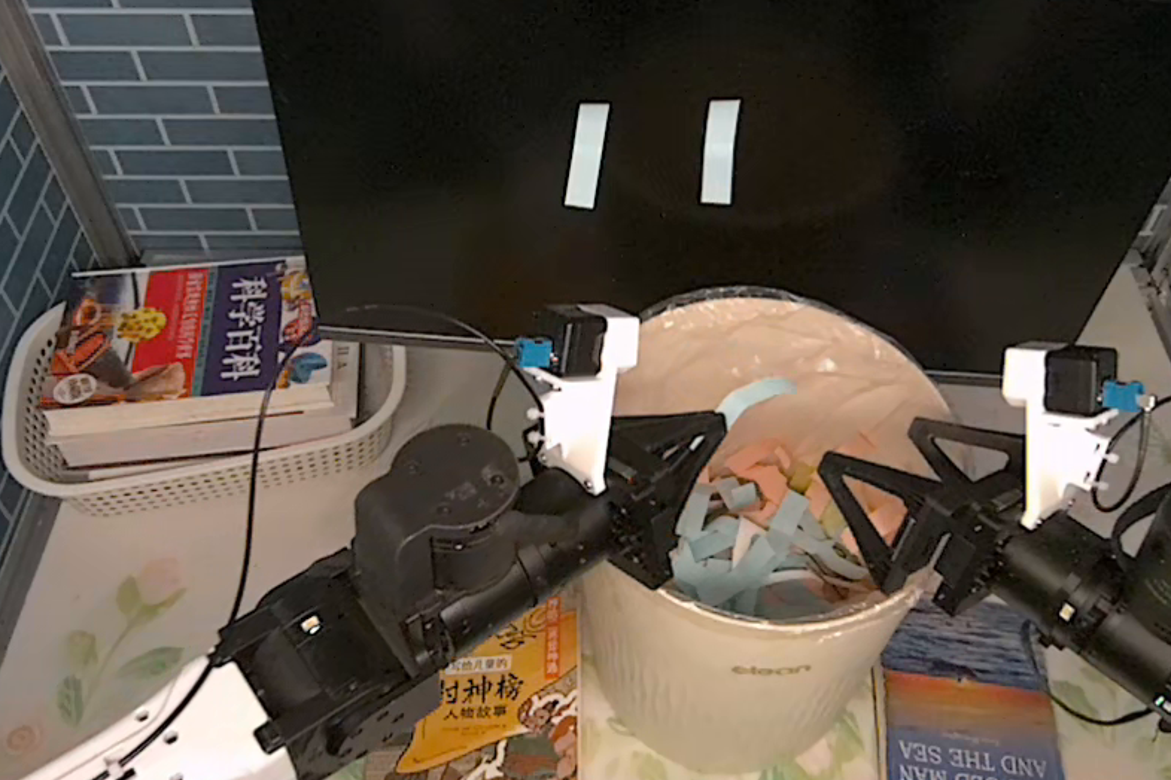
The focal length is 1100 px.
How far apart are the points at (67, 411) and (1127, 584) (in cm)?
83.5
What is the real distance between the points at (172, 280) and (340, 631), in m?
0.647
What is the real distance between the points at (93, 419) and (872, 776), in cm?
71.7
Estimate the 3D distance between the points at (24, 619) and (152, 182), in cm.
47.8
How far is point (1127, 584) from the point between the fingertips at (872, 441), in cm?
16.1
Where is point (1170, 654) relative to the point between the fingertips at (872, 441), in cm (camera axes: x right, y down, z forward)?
10.9, 8.9, -12.4
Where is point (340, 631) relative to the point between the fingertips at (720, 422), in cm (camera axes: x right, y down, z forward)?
-18.8, 8.8, -12.8
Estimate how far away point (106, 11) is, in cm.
102.6
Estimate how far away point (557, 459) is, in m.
0.587
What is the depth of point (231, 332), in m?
1.006
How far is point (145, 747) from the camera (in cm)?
45.7
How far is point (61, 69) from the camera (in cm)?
107.6
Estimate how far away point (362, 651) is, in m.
0.499
